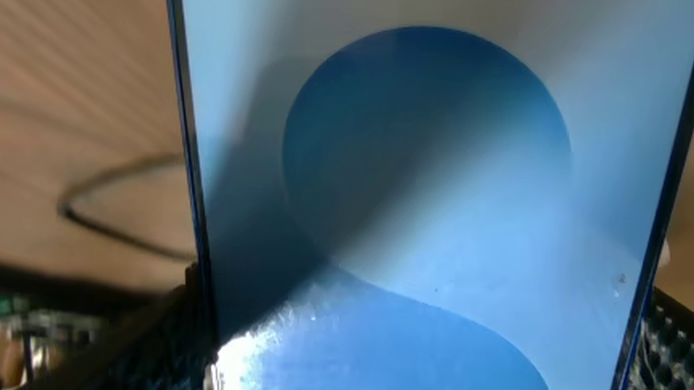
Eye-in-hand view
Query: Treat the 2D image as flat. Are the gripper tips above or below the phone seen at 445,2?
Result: below
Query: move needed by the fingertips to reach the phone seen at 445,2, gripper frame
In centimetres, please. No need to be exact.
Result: 0 to the right, 6 up and 0 back
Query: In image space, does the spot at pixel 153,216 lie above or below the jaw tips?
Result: above
